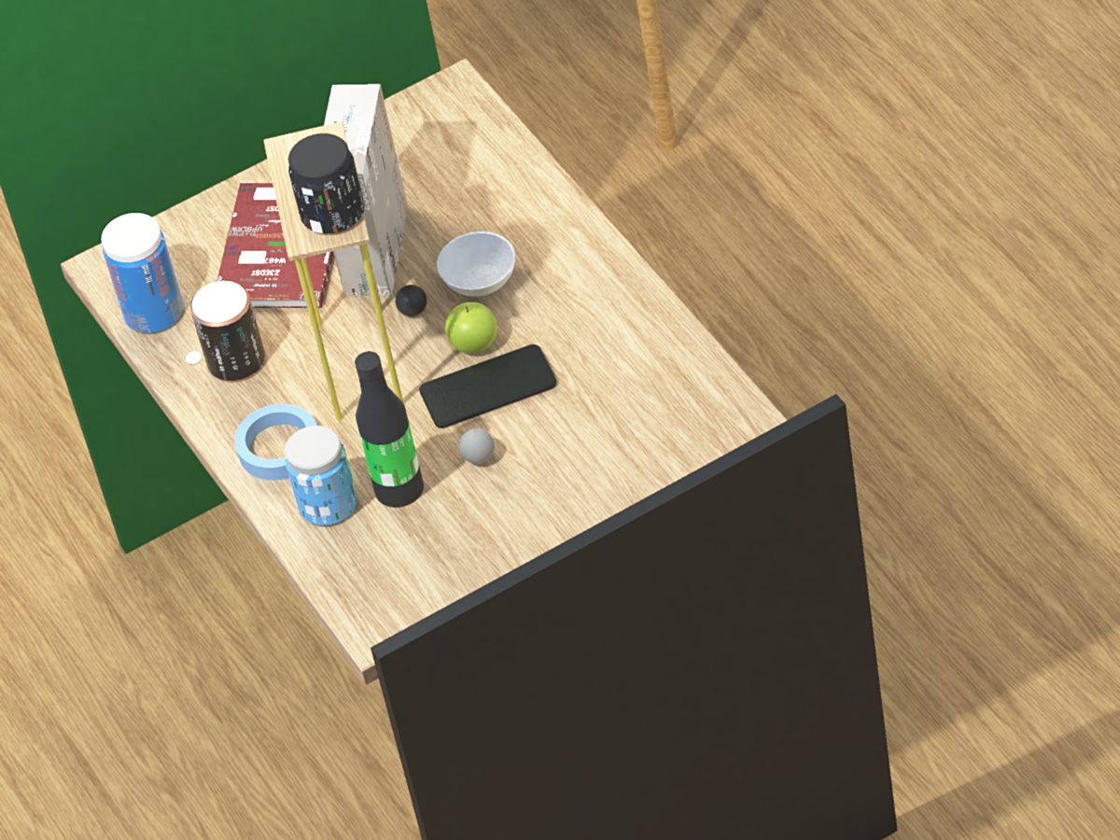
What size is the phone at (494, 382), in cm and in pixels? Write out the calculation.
Actual size ≈ 15.9 cm
Endpoints: (426, 408), (548, 363)
Size in the image = √((548 - 426)² + (408 - 363)²) = 130 px
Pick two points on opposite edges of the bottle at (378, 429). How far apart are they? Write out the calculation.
Actual size ≈ 6.0 cm
Endpoints: (359, 435), (409, 422)
Size in the image = √((409 - 359)² + (435 - 422)²) = 52 px
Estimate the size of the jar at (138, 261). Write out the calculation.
Actual size ≈ 15.5 cm
Endpoints: (124, 216), (160, 330)
Size in the image = √((160 - 124)² + (330 - 216)²) = 120 px
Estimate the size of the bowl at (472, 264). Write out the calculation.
Actual size ≈ 9.5 cm
Endpoints: (437, 264), (513, 264)
Size in the image = 513 - 437 = 76 px
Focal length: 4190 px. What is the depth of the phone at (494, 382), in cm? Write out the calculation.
Depth = focal length · actual size / size in the image = 4190 · 15.9 / 130 = 512.5 cm
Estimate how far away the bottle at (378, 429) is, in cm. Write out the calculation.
Depth = focal length · actual size / size in the image = 4190 · 6.0 / 52 = 483.5 cm
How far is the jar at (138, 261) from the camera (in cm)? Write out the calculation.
Depth = focal length · actual size / size in the image = 4190 · 15.5 / 120 = 541.2 cm
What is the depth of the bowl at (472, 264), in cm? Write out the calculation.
Depth = focal length · actual size / size in the image = 4190 · 9.5 / 76 = 523.8 cm
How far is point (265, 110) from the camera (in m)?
5.540
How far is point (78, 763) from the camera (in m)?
5.710
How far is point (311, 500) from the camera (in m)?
4.957
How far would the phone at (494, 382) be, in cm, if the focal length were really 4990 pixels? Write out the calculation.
Depth = focal length · actual size / size in the image = 4990 · 15.9 / 130 = 610.3 cm
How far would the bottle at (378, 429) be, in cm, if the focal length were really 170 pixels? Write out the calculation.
Depth = focal length · actual size / size in the image = 170 · 6.0 / 52 = 19.6 cm
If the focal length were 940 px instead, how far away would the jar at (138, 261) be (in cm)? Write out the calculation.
Depth = focal length · actual size / size in the image = 940 · 15.5 / 120 = 121.4 cm
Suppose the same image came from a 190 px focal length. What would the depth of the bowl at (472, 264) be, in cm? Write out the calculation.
Depth = focal length · actual size / size in the image = 190 · 9.5 / 76 = 23.8 cm
